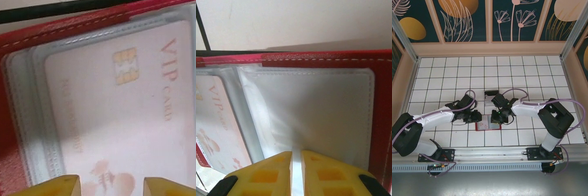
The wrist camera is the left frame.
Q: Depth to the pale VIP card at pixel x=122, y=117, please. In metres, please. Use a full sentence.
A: In camera coordinates, the pale VIP card at pixel x=122, y=117 has a depth of 0.123 metres.
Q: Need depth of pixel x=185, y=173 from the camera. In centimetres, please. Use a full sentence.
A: Looking through the camera, pixel x=185, y=173 is about 14.8 centimetres away.
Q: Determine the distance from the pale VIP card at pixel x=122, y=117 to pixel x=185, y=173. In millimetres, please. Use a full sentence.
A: In the real scene, the pale VIP card at pixel x=122, y=117 and pixel x=185, y=173 are separated by 45 millimetres, point to point.
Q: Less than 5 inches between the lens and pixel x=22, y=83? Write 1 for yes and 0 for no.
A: 1
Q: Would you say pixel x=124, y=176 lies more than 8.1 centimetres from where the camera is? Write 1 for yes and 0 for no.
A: 1
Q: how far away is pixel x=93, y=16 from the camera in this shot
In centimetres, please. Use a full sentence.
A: In camera coordinates, pixel x=93, y=16 has a depth of 10.9 centimetres.
